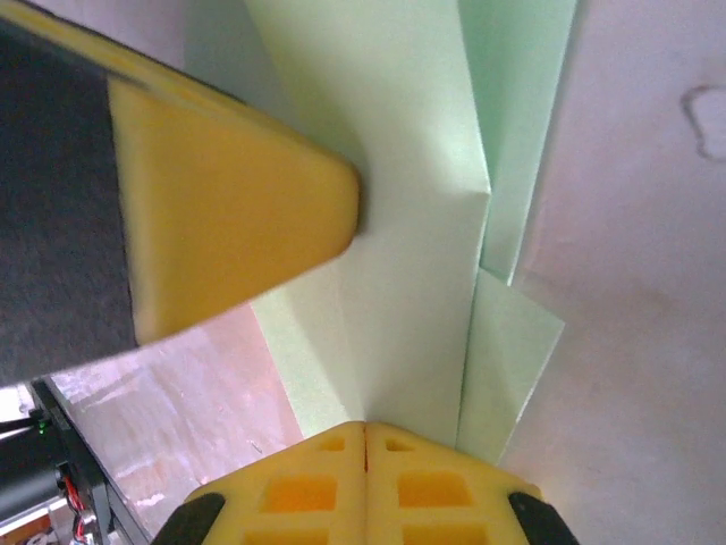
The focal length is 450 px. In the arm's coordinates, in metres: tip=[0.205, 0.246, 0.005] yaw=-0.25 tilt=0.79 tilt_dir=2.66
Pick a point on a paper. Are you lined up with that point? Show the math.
Paper: at (515, 334)
Spot straight below the gripper: (373, 441)
Error right in the picture ≈ 0.029 m
Error up in the picture ≈ 0.034 m
Picture right, in the arm's axes = (cos(yaw), sin(yaw)) = (cos(-0.25), sin(-0.25)) = (0.969, -0.247)
Picture up, in the arm's axes = (-sin(yaw), cos(yaw)) = (0.247, 0.969)
Move = error right * picture right + error up * picture up = 0.029 * (0.969, -0.247) + 0.034 * (0.247, 0.969) = (0.036, 0.026) m
New position = tip + move = (0.205, 0.246) + (0.036, 0.026) = (0.241, 0.272) m
Length of the move = sqrt(0.036^2 + 0.026^2) = 0.044 m
Lined up (within 0.02 m)? 0.044 >= 0.02, so no
